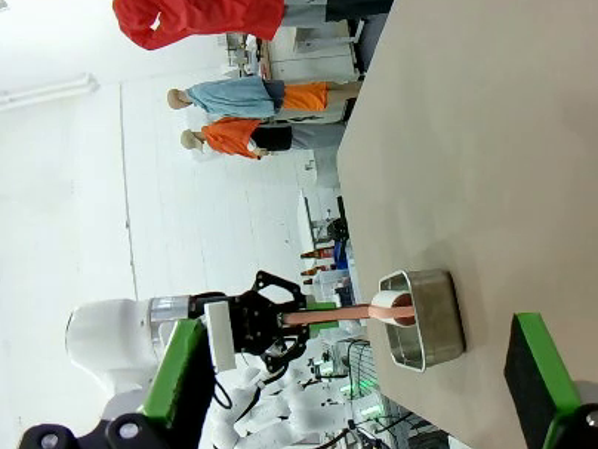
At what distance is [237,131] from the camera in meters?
5.327

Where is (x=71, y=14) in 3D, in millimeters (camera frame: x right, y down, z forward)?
(-2094, -1826, 4300)

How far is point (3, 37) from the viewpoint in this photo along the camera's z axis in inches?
172.52

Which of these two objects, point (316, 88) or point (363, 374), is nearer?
point (363, 374)

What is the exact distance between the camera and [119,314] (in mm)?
645

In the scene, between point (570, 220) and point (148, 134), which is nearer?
point (570, 220)

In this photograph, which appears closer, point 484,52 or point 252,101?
point 484,52

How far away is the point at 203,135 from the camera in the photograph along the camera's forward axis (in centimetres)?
538.8

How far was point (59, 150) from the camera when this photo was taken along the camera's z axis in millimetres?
5289

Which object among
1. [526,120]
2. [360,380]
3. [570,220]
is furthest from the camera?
[360,380]

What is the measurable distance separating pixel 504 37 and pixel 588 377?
278mm

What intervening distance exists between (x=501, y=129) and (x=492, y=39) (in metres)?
0.079

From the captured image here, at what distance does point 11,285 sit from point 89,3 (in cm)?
278.1

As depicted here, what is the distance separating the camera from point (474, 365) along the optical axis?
1.934ft

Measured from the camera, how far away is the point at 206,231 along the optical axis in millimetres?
5406

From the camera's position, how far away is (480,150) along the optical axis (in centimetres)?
48.8

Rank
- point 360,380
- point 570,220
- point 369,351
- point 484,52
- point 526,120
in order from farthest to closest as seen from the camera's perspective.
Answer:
point 360,380 → point 369,351 → point 484,52 → point 526,120 → point 570,220

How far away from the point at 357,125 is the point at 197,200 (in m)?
4.598

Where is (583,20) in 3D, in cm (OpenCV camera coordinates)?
(17.7, -12.8, 28.7)

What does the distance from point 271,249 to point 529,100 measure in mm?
5145

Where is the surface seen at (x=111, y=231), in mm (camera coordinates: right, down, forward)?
(-1886, 92, 5203)

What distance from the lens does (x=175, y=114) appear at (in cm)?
564.3

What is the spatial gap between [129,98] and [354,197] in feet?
16.489
